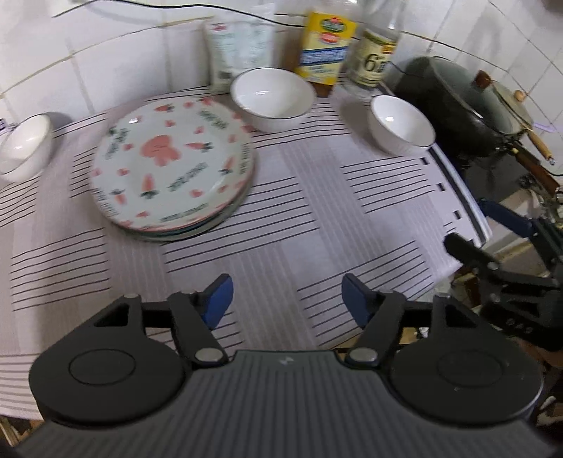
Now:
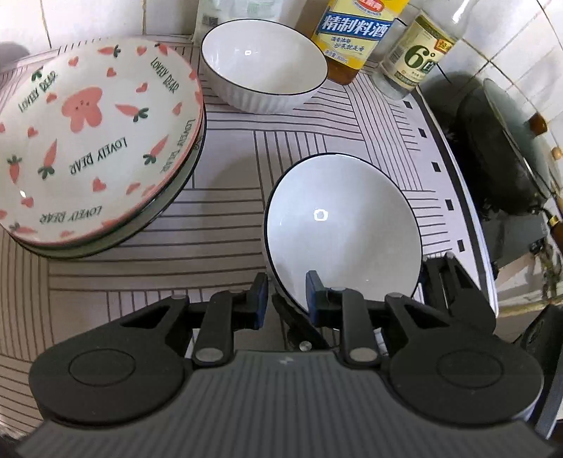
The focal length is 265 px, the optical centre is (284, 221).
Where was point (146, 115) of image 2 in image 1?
[211, 146]
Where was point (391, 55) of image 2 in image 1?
[353, 65]
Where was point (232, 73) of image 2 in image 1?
[256, 109]
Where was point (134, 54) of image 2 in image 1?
[183, 108]
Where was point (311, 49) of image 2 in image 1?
[299, 80]
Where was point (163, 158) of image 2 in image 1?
[236, 168]
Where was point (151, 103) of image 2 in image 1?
[211, 139]
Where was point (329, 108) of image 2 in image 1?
[321, 117]
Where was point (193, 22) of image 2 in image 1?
[206, 77]
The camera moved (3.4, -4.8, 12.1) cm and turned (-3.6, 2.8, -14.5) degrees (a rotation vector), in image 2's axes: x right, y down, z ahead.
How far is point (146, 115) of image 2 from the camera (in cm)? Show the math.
Match in image 1: (211, 146)
Lens distortion: too large to triangulate
Estimated depth ≈ 18.0 cm
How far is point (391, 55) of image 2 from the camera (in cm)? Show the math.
Match in image 1: (353, 65)
Lens distortion: too large to triangulate
Estimated depth ≈ 28.9 cm
